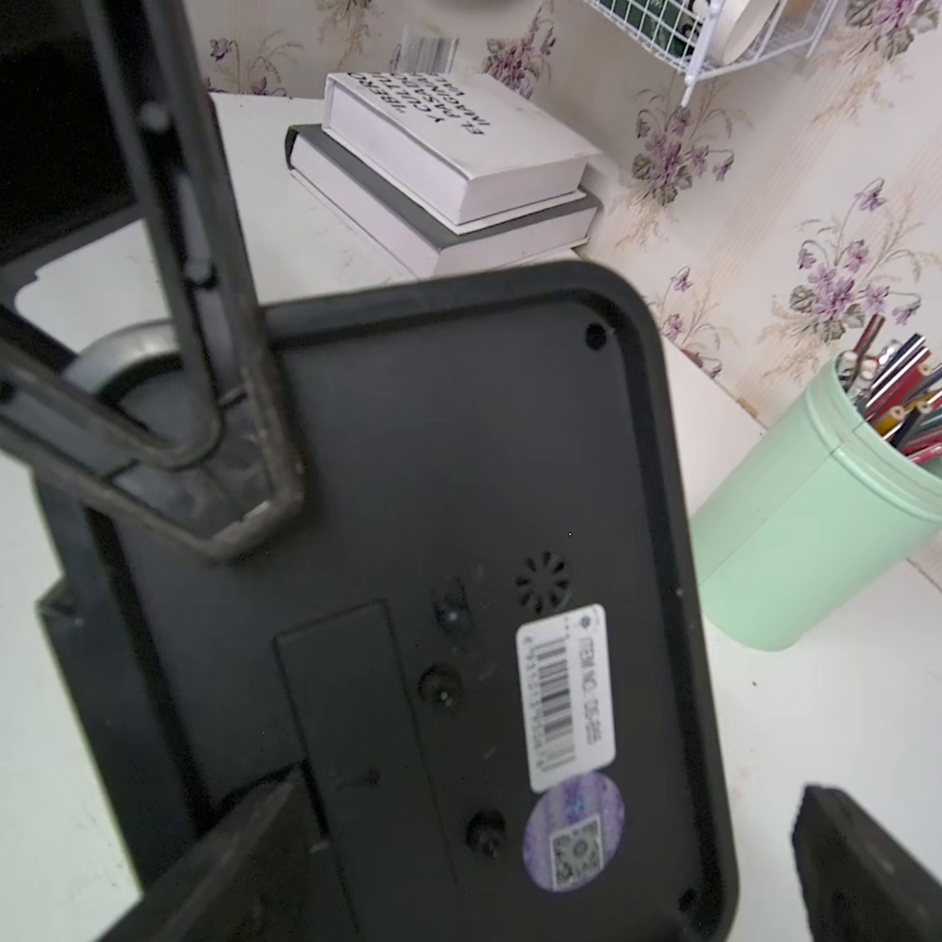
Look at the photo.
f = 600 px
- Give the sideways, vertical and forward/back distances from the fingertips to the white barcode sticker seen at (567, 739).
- Right: 0.2 inches, then up: 0.1 inches, then forward: 0.5 inches.
